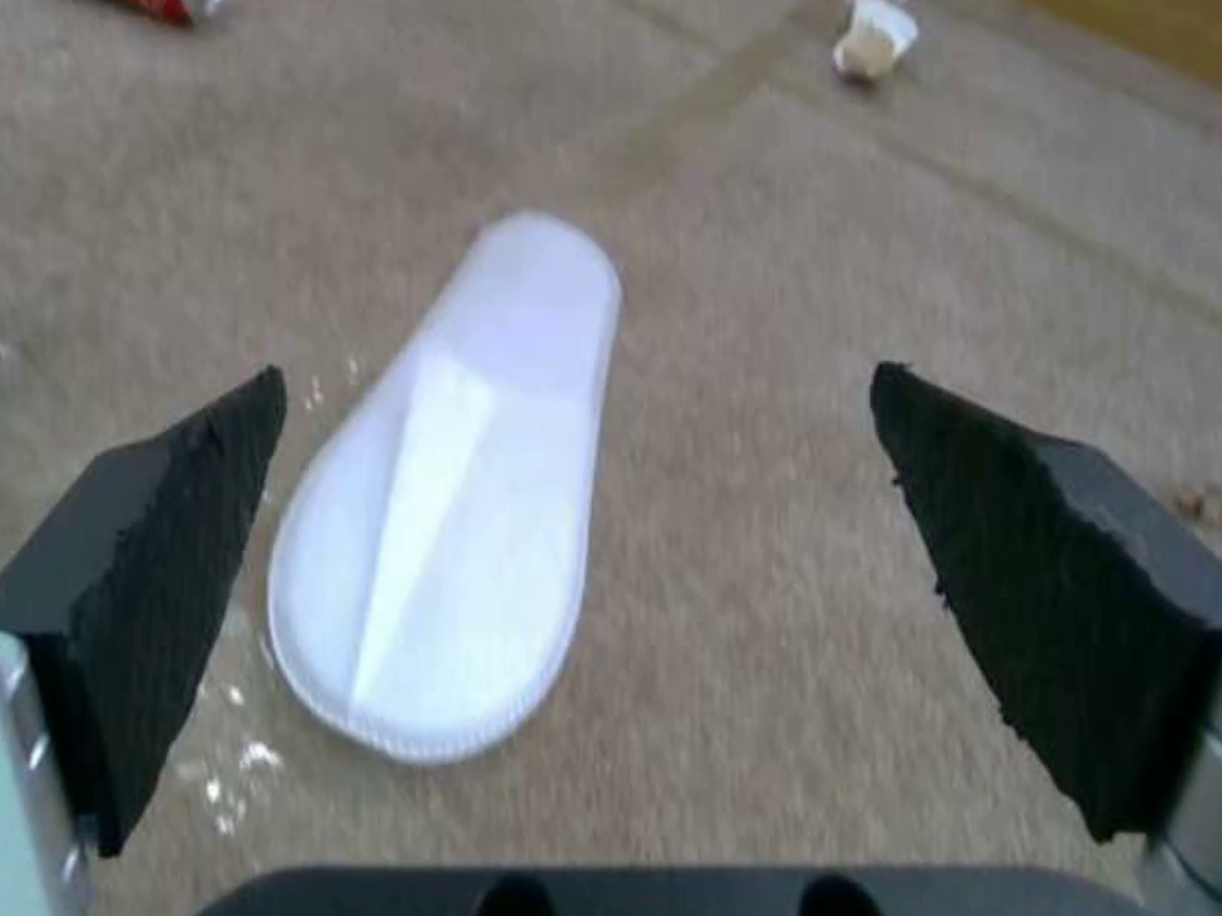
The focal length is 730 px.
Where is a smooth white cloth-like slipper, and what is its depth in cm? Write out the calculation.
Pixel: (464, 502)
Opposite edges: (330, 438), (588, 527)
Size in the image = sqrt((588 - 330)**2 + (527 - 438)**2) = 273 px
True size ~ 11.1 cm
Depth = focal length * true size / size in the image = 730 * 11.1 / 273 = 29.7 cm
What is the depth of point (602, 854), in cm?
22.8
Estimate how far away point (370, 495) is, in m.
0.281
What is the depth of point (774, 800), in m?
0.252
